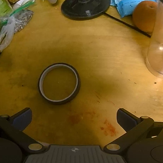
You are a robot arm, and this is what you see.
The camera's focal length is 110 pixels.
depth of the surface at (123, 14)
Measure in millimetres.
217 millimetres.
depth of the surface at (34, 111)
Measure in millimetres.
182 millimetres.
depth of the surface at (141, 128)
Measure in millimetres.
74 millimetres.
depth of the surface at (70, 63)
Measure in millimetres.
206 millimetres.
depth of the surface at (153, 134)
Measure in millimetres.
76 millimetres.
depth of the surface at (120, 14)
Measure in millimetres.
225 millimetres.
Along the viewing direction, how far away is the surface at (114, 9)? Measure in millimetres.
235 millimetres.
